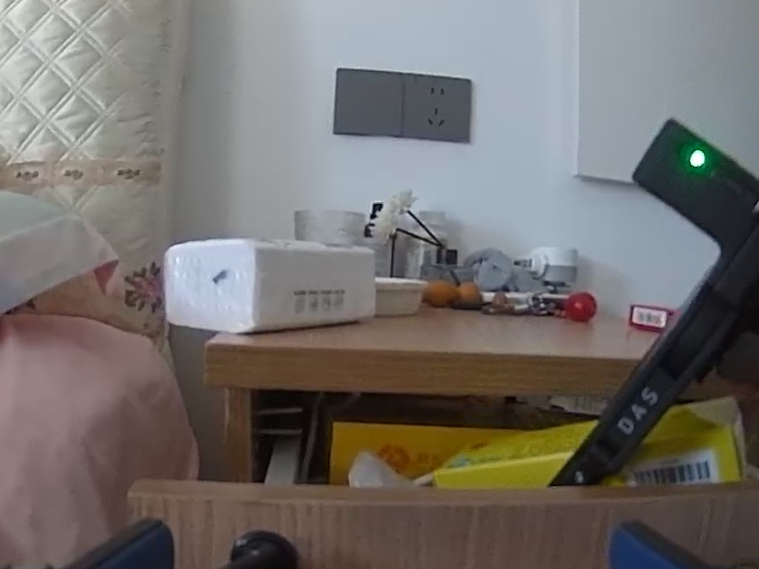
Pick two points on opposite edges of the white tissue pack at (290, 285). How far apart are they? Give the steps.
Real span ≈ 15.4 cm
Opposite edges: (164, 285), (374, 285)
Apparent span = 374 − 164 = 210 px
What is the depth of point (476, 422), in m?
0.458
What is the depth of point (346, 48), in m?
0.773
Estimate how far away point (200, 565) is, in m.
0.220
